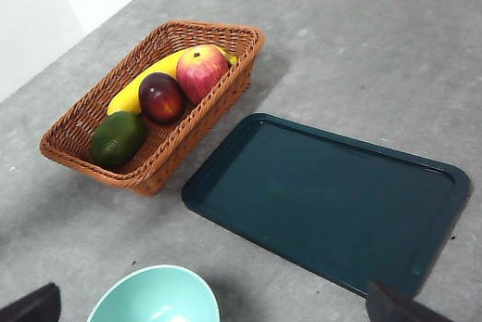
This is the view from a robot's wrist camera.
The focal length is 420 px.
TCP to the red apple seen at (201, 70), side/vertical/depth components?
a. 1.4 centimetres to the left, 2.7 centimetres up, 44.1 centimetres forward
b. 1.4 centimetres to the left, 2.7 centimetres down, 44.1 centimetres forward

a

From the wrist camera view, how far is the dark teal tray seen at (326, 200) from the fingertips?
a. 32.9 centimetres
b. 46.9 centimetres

a

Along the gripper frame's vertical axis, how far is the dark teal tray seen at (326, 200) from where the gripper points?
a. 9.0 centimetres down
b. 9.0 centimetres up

a

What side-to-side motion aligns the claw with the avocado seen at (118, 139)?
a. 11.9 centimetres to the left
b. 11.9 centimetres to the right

a

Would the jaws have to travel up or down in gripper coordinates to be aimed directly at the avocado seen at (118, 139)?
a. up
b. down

b

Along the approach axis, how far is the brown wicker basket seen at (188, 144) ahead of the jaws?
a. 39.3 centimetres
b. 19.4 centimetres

a

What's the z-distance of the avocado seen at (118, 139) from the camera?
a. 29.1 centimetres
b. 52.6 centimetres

b

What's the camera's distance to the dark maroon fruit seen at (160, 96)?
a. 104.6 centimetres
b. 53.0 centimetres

b

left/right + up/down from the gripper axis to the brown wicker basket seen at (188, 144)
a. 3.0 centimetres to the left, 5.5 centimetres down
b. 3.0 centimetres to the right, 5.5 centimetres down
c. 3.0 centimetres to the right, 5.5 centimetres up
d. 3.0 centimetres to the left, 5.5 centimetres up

a

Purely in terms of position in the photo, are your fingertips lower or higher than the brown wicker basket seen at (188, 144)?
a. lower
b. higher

a

